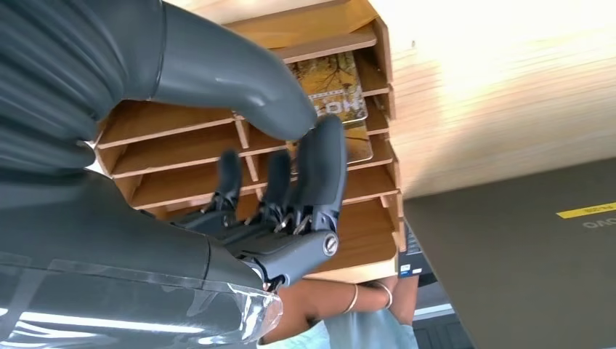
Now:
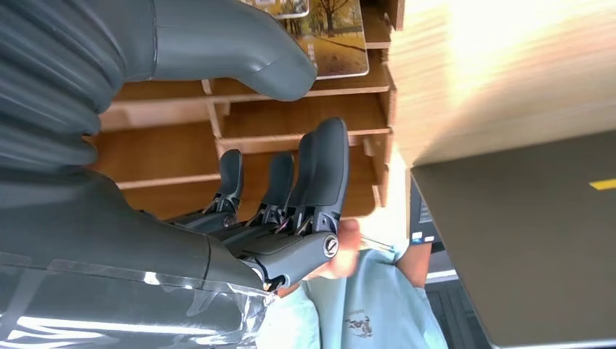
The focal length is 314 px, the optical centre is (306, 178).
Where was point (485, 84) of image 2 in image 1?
[461, 127]
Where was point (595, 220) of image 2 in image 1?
[564, 244]
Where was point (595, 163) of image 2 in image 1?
[559, 194]
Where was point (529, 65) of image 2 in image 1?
[496, 111]
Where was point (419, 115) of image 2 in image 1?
[405, 153]
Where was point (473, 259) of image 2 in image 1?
[462, 283]
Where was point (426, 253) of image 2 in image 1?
[413, 287]
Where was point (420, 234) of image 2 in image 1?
[408, 266]
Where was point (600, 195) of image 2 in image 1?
[567, 224]
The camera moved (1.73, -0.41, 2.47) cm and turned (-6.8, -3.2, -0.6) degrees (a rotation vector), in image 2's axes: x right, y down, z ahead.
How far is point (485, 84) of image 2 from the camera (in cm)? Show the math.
Match in image 1: (461, 127)
Lens distortion: small
With the camera's turn undone = (461, 127) rotated by (6.8, 3.2, 0.6) degrees = (489, 87)
Shift in x = 489 - 485 = 4 px, too small to triangulate
Depth by eye: about 29.6 cm
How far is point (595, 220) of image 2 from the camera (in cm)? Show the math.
Match in image 1: (564, 244)
Lens distortion: small
With the camera's turn undone = (564, 244) rotated by (6.8, 3.2, 0.6) degrees = (589, 211)
Shift in y = 211 - 220 = -9 px, too small to triangulate
Depth by eye: about 25.3 cm
